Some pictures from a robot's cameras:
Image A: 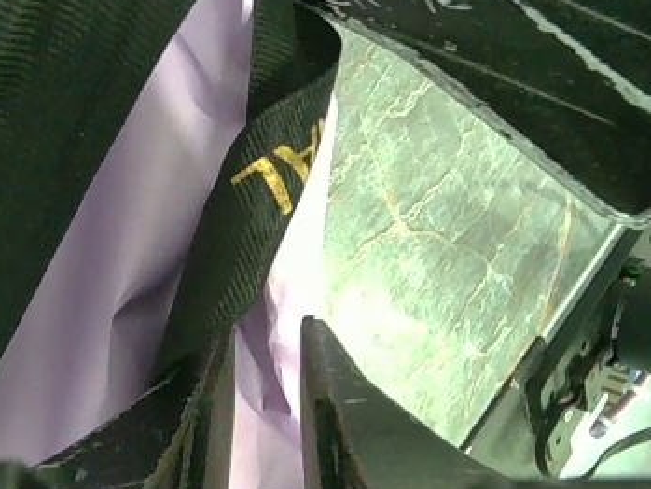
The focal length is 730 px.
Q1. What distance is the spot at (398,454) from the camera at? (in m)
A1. approximately 0.082 m

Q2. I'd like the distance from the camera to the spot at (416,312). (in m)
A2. approximately 0.301 m

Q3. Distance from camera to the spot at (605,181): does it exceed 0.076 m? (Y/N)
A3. Y

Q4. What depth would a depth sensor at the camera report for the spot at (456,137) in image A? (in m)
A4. approximately 0.295 m

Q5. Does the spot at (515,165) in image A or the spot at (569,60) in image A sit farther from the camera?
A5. the spot at (515,165) in image A

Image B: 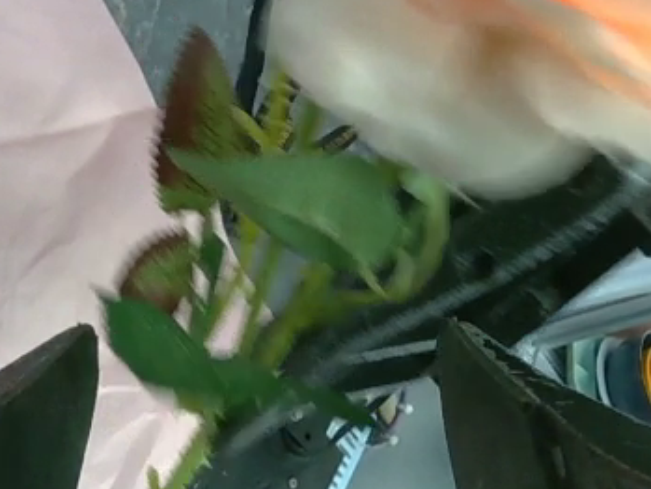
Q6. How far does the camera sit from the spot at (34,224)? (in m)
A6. approximately 0.485 m

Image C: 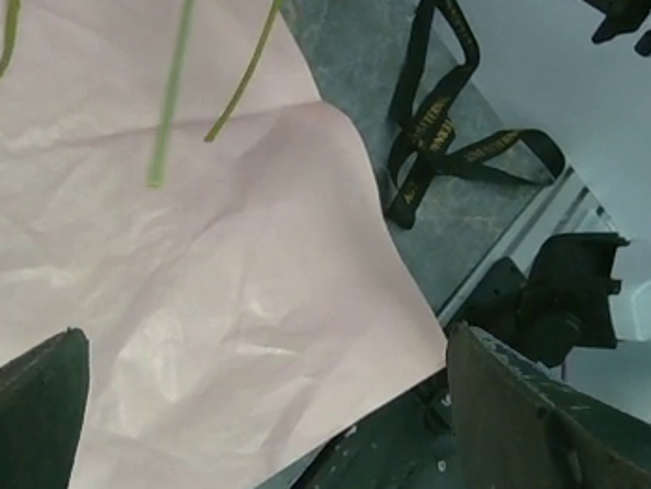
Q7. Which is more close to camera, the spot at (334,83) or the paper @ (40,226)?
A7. the paper @ (40,226)

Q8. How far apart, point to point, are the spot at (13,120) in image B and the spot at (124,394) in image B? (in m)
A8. approximately 0.211 m

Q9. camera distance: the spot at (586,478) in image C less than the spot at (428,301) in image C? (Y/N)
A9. Y

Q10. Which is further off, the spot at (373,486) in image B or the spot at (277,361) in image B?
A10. the spot at (373,486) in image B

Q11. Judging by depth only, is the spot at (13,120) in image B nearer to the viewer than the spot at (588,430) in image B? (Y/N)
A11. N

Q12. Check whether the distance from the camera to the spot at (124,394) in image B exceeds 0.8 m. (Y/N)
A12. N

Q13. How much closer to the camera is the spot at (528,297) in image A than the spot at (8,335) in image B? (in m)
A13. 0.069 m

